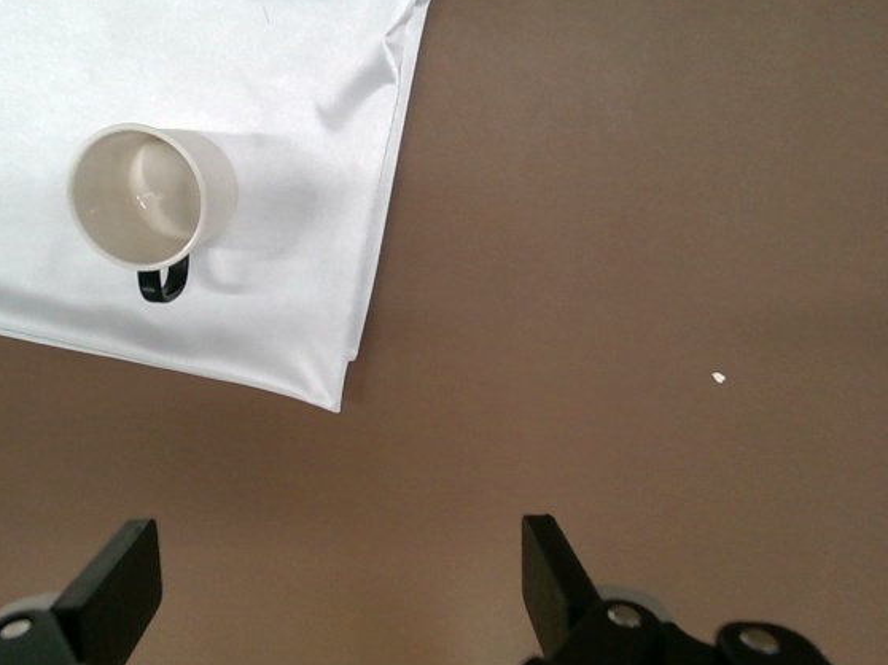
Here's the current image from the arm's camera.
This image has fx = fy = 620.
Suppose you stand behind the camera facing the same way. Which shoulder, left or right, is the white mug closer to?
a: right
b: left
b
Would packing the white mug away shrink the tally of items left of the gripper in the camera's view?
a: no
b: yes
b
